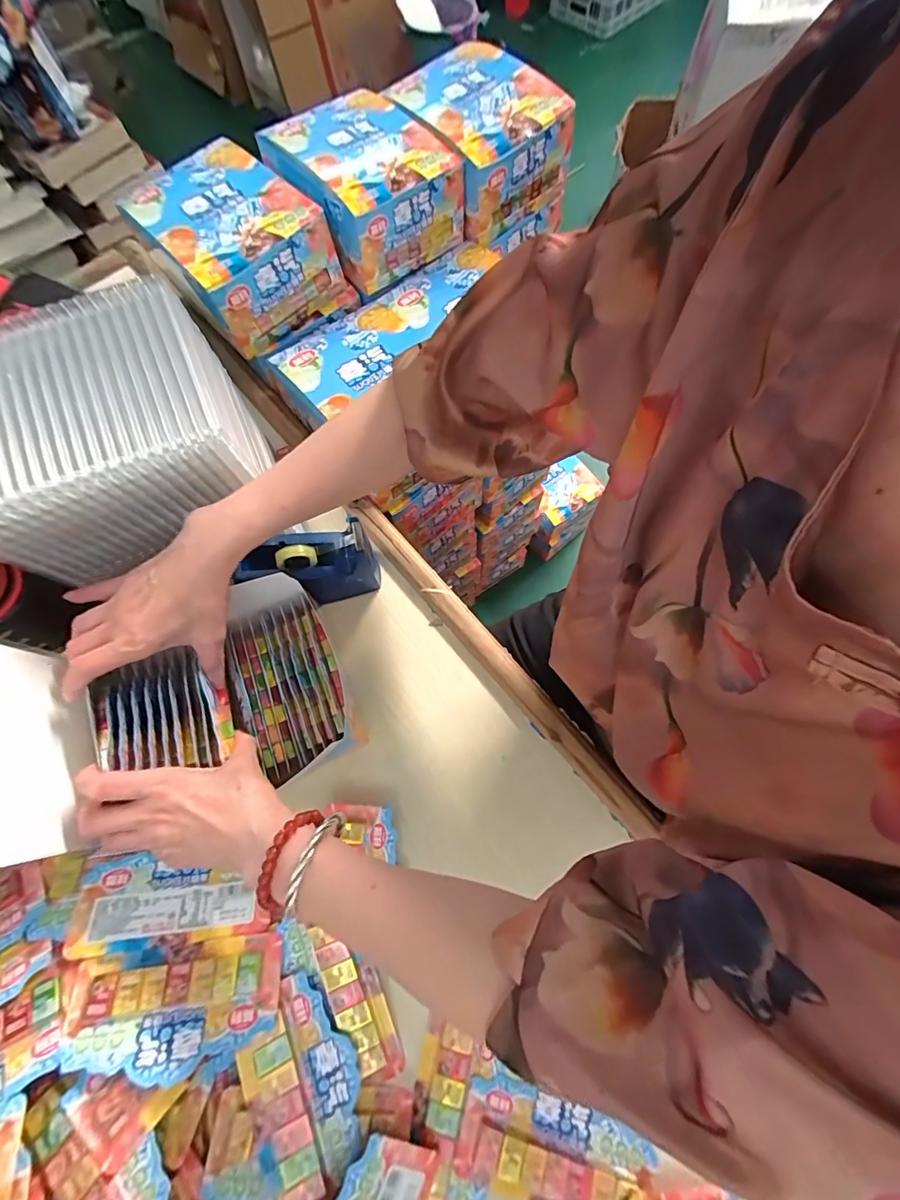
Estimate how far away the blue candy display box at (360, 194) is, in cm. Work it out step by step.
Opposite edges: (320, 104), (435, 259)
Physical size: about 23.1 cm
Size in pixels = sqrt((435 - 320)^2 + (259 - 104)^2) = 193 px
Focal length: about 460 px
Depth = focal length * physical size / size in pixels = 460 * 23.1 / 193 = 55.1 cm
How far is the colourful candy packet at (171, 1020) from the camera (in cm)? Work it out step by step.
Opposite edges: (64, 1034), (278, 1001)
Physical size: about 16.2 cm
Size in pixels = sqrt((278 - 64)^2 + (1034 - 1001)^2) = 217 px
Depth = focal length * physical size / size in pixels = 460 * 16.2 / 217 = 34.3 cm
